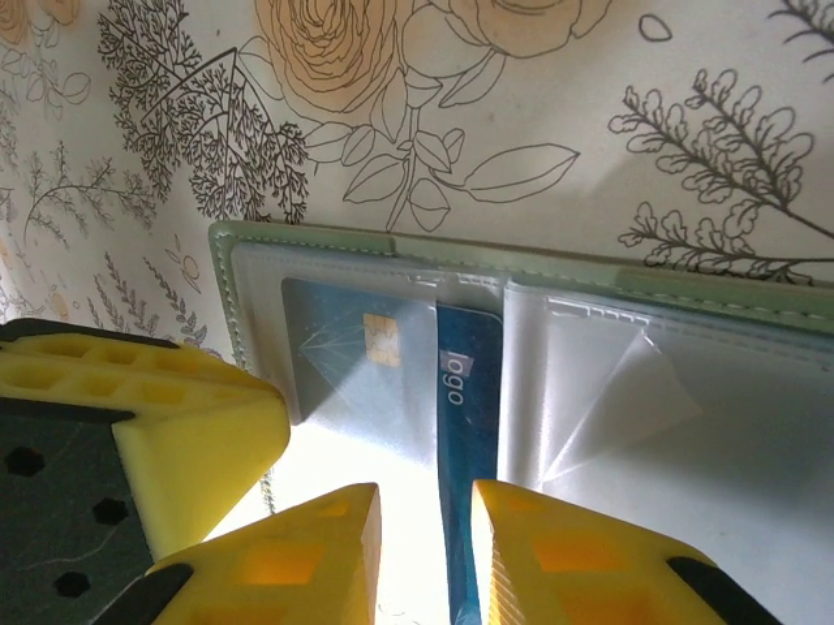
Which is the closer one to the gripper tips, the dark blue card at x=468, y=391 or the pale sage-green stitched card holder at x=391, y=244?

dark blue card

